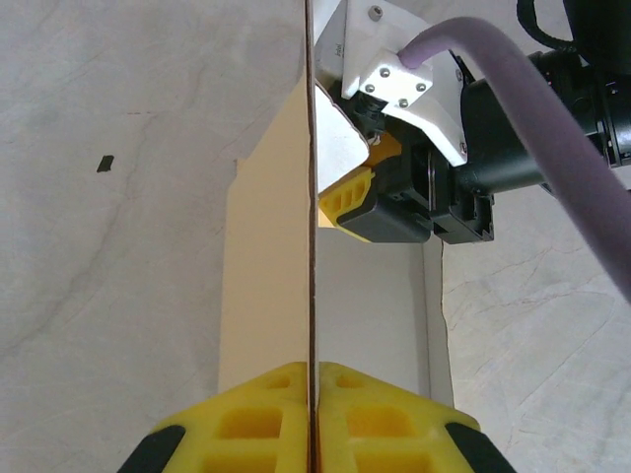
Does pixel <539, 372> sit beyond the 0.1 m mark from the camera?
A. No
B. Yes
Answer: B
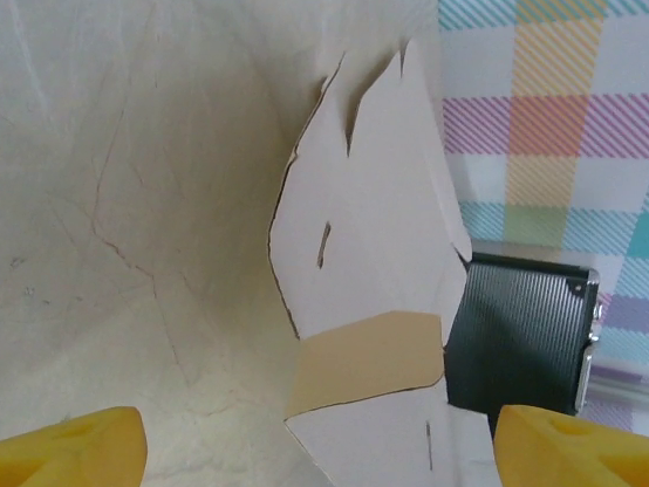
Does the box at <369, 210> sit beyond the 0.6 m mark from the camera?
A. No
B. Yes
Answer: A
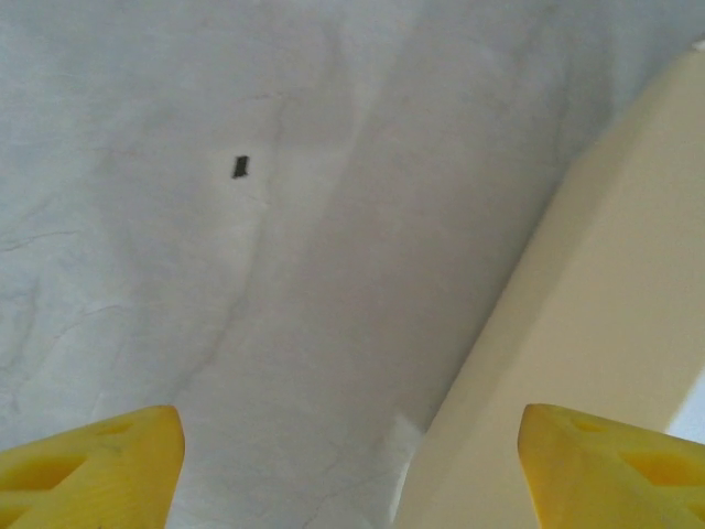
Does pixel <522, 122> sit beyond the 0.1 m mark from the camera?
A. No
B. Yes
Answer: B
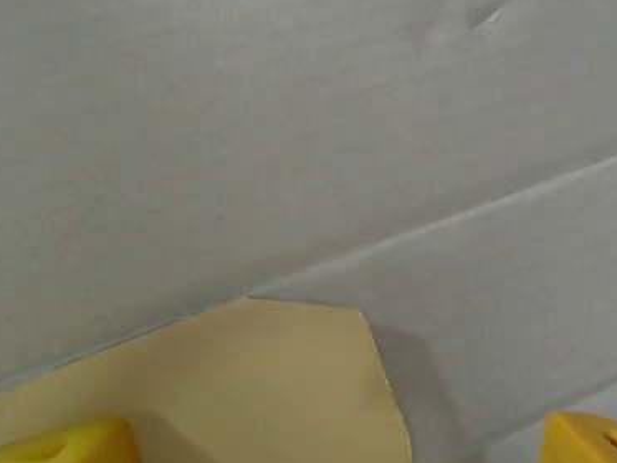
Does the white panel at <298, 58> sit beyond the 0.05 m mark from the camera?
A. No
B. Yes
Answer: B
